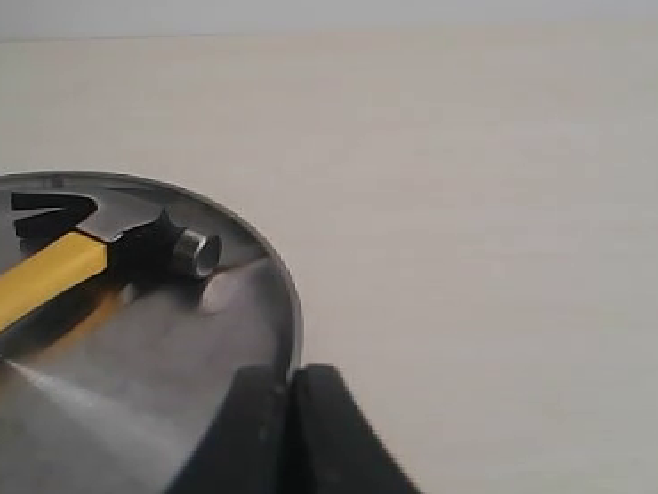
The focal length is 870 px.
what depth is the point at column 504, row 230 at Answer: 47.4 cm
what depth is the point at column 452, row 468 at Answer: 34.7 cm
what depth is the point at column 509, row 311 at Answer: 42.2 cm
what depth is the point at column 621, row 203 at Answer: 49.5 cm
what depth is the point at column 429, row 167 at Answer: 52.6 cm
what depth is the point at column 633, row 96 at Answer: 59.9 cm
